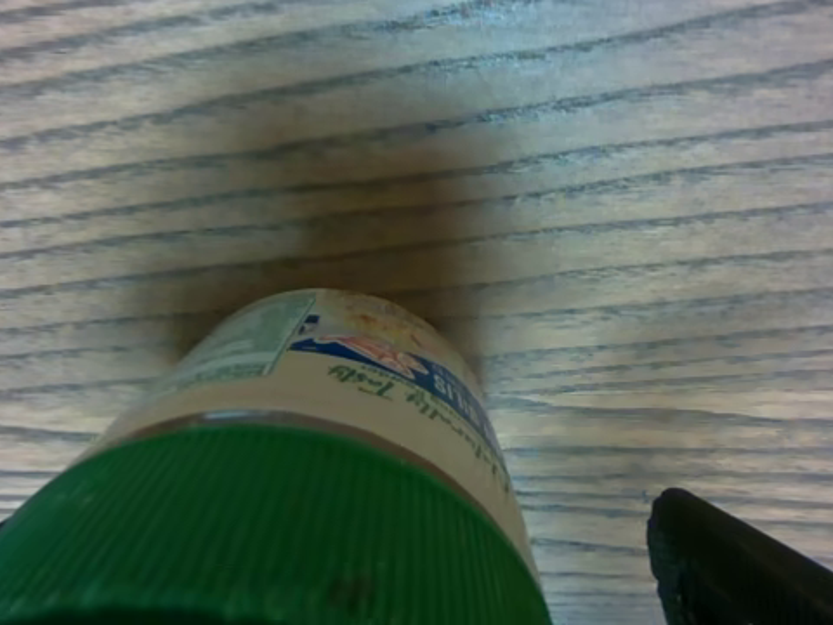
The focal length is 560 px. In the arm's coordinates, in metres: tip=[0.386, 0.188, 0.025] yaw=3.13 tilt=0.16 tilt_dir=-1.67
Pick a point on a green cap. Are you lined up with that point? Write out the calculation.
Green cap: pixel (223, 523)
Where the gripper would land: (392, 429)
Offset right in the image: about -0.016 m
Offset up in the image: about 0.027 m (measured in the arm's xy plane; from this camera angle, the point appears below the landing spot)
Image right, in the arm's axes = (cos(yaw), sin(yaw)) = (cos(3.13), sin(3.13)) = (-1.000, 0.012)
Image up, in the arm's axes = (-sin(yaw), cos(yaw)) = (-0.012, -1.000)
Move = offset right * image right + offset up * image up = -0.016 * (-1.000, 0.012) + 0.027 * (-0.012, -1.000) = (0.016, -0.027) m
Goal = tip + move = (0.386, 0.188) + (0.016, -0.027) = (0.402, 0.161) m
Distance to move = sqrt(0.016^2 + (-0.027)^2) = 0.031 m
Lined up (within 0.02 m)? 0.031 >= 0.02, so no
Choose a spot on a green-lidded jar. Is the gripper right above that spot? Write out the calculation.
Green-lidded jar: pixel (288, 497)
Where the gripper would land: (392, 429)
Offset right in the image: about -0.010 m
Offset up in the image: about 0.027 m (measured in the arm's xy plane; from this camera angle, the point appears below the landing spot)
Image right, in the arm's axes = (cos(yaw), sin(yaw)) = (cos(3.13), sin(3.13)) = (-1.000, 0.012)
Image up, in the arm's axes = (-sin(yaw), cos(yaw)) = (-0.012, -1.000)
Move = offset right * image right + offset up * image up = -0.010 * (-1.000, 0.012) + 0.027 * (-0.012, -1.000) = (0.010, -0.027) m
Goal = tip + move = (0.386, 0.188) + (0.010, -0.027) = (0.396, 0.161) m
Distance to move = sqrt(0.010^2 + (-0.027)^2) = 0.029 m
Lined up (within 0.02 m)? 0.029 >= 0.02, so no
